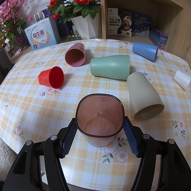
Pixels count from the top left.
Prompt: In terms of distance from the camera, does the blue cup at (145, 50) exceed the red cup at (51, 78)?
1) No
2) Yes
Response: 2

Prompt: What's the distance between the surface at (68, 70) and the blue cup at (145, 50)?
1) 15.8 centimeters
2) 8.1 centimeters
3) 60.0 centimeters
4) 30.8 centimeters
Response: 4

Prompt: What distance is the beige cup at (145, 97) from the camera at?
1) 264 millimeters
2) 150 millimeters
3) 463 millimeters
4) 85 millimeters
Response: 2

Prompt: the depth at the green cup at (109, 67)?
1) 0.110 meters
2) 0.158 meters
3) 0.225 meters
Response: 3

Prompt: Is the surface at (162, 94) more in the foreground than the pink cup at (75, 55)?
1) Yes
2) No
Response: 1

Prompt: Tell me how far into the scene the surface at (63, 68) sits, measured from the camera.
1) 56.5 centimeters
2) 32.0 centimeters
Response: 2

